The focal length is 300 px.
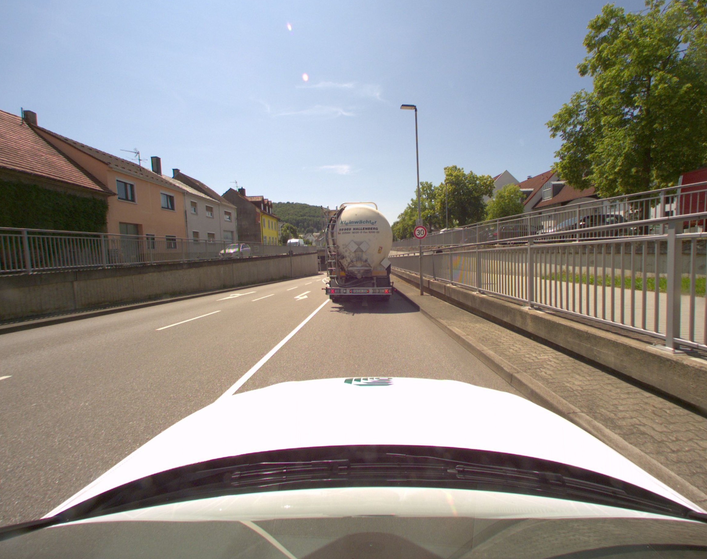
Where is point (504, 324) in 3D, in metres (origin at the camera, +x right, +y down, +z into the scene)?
(3.22, 0.93, 6.21)

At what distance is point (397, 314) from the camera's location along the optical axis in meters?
9.24

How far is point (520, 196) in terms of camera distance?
4452cm

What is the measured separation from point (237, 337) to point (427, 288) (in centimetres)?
952

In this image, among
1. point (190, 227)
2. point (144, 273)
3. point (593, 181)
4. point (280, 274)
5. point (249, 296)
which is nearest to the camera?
point (593, 181)

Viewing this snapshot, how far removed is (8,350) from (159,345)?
111 inches

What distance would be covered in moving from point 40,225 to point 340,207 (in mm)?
15932

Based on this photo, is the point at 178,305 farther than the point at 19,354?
Yes

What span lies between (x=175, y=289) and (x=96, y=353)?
11019 millimetres

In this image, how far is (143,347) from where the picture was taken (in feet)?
19.5

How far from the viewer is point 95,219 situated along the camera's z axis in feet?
61.3

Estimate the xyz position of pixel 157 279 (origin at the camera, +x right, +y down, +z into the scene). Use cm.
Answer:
(-919, -4, 1431)

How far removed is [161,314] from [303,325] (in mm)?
5644

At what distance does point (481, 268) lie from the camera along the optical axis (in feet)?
24.5

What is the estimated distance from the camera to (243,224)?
51760 millimetres

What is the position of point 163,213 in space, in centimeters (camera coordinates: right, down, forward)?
(-1609, -553, 2553)

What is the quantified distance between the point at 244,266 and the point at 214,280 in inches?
197

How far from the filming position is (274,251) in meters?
32.7

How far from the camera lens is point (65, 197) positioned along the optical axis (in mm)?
16673

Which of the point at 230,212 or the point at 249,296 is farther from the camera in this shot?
the point at 230,212

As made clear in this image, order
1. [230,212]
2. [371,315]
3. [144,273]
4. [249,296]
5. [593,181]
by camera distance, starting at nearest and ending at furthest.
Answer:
[371,315] < [593,181] < [144,273] < [249,296] < [230,212]

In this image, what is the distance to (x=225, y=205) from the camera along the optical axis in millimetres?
37721

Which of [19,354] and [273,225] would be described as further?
[273,225]
